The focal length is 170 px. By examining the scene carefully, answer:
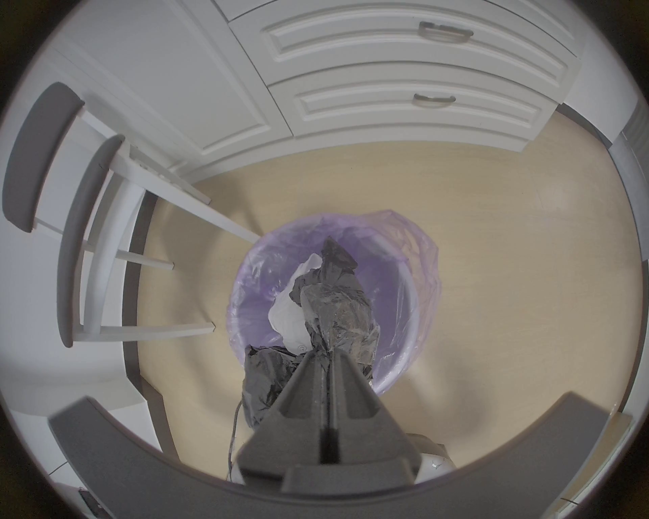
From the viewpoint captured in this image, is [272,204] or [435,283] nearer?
[435,283]

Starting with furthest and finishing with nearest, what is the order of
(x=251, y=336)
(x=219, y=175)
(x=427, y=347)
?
1. (x=219, y=175)
2. (x=427, y=347)
3. (x=251, y=336)

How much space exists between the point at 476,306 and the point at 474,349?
0.343 feet

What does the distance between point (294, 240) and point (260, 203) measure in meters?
0.407

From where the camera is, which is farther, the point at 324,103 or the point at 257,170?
the point at 257,170

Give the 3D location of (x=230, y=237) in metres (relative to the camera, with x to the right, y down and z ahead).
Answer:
(-0.320, -0.078, 0.553)

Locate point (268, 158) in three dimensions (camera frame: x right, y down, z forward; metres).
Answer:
(-0.204, -0.374, 0.576)

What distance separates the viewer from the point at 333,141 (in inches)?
19.58

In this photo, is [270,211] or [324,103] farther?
[270,211]

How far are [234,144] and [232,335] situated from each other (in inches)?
23.23

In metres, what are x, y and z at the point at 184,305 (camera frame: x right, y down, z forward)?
(-0.540, 0.177, 0.556)

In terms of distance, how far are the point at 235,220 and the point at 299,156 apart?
0.314 m

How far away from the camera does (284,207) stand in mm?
520

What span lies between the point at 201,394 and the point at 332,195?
83.2cm

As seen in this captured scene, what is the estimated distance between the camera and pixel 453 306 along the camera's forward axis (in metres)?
0.349

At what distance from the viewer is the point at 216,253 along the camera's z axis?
555 millimetres

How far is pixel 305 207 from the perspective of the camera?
50.0 cm

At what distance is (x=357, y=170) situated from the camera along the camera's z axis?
1.586 ft

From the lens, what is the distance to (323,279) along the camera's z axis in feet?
0.367

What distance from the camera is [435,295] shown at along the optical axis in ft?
0.717

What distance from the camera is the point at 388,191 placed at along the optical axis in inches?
17.62

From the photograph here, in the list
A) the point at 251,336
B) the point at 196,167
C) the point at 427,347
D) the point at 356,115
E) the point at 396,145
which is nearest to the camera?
the point at 251,336

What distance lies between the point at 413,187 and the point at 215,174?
2.509ft
